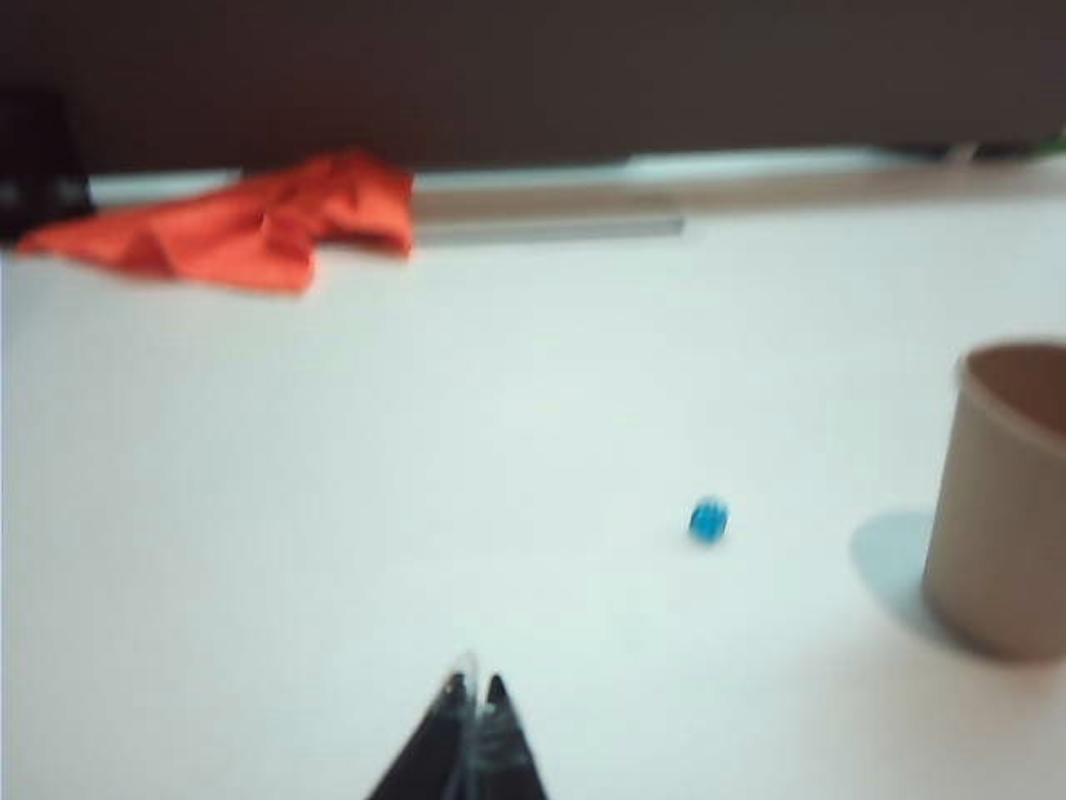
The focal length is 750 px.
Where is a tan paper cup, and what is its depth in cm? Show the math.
Pixel: (996, 549)
Opposite edges: (995, 347), (995, 652)
Span in pixels = 652 - 347 = 305 px
True span ≈ 10.2 cm
Distance from the camera = focal length * true span / span in pixels = 750 * 10.2 / 305 = 25.1 cm
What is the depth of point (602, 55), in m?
0.628
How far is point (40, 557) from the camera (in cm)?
29.8
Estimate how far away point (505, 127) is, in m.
0.650
